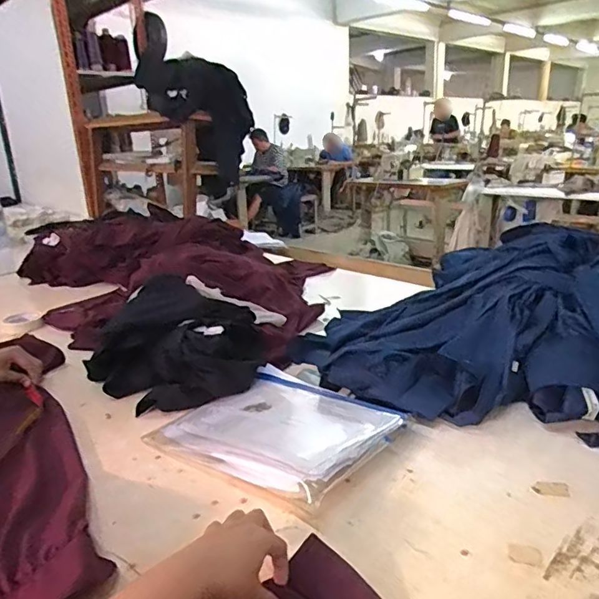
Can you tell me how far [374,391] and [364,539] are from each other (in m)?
0.270

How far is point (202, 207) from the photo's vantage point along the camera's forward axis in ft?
7.603

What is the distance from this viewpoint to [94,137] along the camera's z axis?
2634mm

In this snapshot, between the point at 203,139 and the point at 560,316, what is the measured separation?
1.786m

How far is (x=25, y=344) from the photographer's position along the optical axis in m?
1.039

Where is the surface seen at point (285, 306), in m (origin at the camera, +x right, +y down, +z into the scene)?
(-0.034, 0.016, 1.219)

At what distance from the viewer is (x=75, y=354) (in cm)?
108.6

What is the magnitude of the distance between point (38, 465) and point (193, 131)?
169.0cm

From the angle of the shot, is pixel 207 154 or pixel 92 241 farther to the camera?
pixel 207 154

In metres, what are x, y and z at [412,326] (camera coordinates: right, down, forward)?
(0.203, 0.048, 0.898)

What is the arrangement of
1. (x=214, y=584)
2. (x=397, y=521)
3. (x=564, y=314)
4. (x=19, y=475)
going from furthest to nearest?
(x=564, y=314), (x=19, y=475), (x=397, y=521), (x=214, y=584)

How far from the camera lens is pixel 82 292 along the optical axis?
149.9 centimetres

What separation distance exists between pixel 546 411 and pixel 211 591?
1.771ft

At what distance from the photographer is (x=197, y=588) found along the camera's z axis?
0.398 meters

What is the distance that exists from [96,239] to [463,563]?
1334mm

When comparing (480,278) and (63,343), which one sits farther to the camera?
(63,343)

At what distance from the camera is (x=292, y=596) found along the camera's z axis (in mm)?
481

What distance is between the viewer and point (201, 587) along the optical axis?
0.400 m

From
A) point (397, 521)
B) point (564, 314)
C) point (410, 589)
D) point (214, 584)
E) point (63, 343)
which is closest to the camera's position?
point (214, 584)

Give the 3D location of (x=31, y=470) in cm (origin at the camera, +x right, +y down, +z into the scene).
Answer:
(-37.2, 23.7, 69.4)

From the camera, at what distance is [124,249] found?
1.526 m

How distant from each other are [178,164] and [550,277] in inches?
69.73

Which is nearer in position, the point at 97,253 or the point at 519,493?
the point at 519,493
